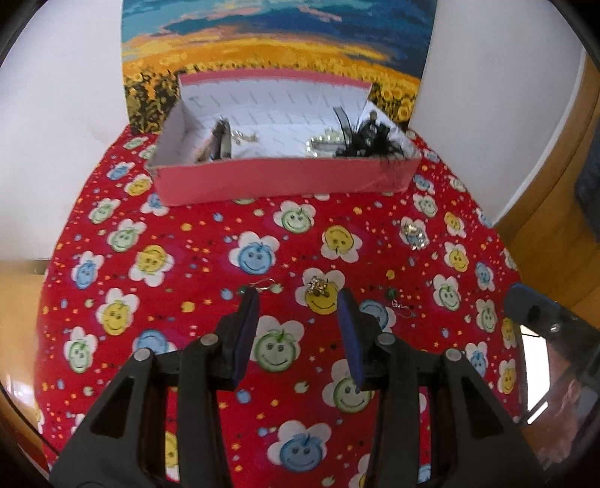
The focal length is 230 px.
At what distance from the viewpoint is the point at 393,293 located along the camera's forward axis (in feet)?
0.557

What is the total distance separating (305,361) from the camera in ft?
0.440

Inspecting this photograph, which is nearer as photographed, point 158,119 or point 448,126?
point 158,119

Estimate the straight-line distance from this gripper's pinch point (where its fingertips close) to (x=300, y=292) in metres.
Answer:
0.035

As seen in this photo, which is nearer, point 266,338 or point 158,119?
point 266,338

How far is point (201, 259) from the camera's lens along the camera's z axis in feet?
0.557

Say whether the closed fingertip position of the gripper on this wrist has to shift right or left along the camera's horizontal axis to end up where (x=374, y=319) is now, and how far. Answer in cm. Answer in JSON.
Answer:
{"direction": "right", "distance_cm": 3.3}

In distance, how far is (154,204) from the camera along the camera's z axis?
0.196m

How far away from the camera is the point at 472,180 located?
0.576 metres

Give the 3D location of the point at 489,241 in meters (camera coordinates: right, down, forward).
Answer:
(0.259, 0.004, 0.228)

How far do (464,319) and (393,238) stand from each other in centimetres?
10.7

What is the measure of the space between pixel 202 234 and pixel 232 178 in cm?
5.4

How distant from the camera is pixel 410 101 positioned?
1.068ft

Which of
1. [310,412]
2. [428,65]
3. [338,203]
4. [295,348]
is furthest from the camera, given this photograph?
[428,65]

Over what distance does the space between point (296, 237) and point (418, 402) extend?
159mm

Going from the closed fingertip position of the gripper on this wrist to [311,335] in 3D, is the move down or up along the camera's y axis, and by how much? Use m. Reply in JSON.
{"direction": "down", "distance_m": 0.030}

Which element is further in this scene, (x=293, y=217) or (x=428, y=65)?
(x=428, y=65)

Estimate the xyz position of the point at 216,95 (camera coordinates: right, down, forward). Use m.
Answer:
(-0.109, -0.194, 0.255)

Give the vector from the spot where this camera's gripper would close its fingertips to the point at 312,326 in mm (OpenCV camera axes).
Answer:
(11, 25, 20)

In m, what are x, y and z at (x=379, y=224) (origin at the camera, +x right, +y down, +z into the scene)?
(0.081, -0.014, 0.216)

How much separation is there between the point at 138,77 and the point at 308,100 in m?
0.266

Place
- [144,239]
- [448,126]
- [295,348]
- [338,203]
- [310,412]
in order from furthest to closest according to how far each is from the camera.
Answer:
1. [448,126]
2. [338,203]
3. [144,239]
4. [295,348]
5. [310,412]

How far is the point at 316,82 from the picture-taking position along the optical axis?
265mm

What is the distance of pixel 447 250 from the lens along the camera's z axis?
0.686 ft

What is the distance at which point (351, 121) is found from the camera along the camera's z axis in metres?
0.333

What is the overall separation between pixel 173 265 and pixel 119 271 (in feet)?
0.171

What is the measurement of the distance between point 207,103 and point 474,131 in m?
0.631
